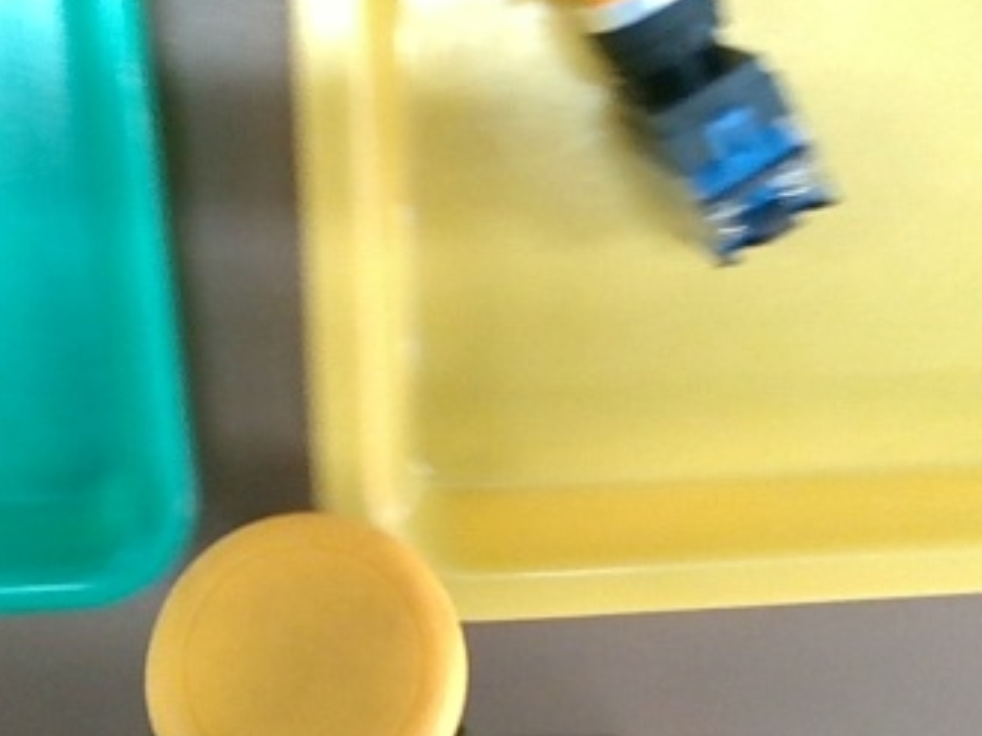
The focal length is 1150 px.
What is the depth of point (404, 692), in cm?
11.7
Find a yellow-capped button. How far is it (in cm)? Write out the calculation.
Position in the image: (310, 645)
Edges: (146, 675), (467, 675)
Size in pixels = 467 - 146 = 321 px
Physical size ≈ 3.3 cm
Depth = focal length × physical size / size in pixels = 1150 × 3.3 / 321 = 11.8 cm
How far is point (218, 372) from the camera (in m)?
0.293
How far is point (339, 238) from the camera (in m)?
0.261
